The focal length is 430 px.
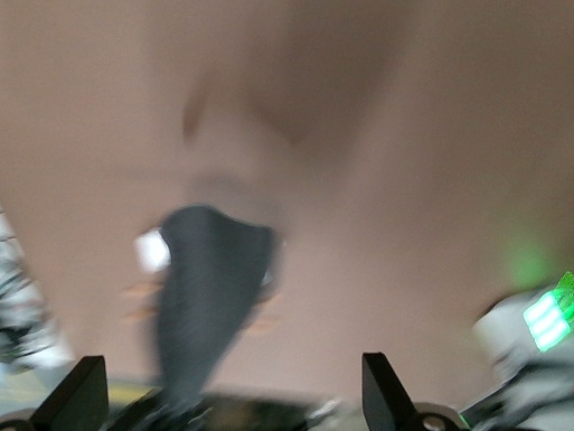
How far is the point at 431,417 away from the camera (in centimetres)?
11.0

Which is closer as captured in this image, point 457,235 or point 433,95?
point 433,95

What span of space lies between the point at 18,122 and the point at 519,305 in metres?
0.852

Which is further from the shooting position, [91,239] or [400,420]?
[91,239]

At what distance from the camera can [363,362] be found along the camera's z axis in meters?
0.148

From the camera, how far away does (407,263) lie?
73.9cm

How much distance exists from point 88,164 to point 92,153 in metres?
0.022

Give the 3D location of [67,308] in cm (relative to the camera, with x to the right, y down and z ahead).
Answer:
(-47.2, 20.0, 90.9)

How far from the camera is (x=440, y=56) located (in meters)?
0.469

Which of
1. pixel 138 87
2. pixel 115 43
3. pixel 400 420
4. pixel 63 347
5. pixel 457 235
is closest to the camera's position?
pixel 400 420

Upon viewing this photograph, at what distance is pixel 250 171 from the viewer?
0.593 m

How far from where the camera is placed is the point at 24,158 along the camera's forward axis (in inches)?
23.26

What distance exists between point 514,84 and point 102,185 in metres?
0.550

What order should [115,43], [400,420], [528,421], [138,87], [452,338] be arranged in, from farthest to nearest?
1. [452,338]
2. [528,421]
3. [138,87]
4. [115,43]
5. [400,420]

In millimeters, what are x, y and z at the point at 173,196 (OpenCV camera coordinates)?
(-167, -28, 632)

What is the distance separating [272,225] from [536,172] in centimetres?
37.0

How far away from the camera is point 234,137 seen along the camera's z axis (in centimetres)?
55.0

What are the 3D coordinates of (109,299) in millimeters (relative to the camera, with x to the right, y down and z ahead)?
(-362, 171, 866)

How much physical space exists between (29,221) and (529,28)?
29.29 inches

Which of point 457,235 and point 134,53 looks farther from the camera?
point 457,235

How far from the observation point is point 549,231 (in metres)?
0.660

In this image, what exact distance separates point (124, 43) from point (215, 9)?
109 mm

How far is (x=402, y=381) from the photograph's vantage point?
1.091 m
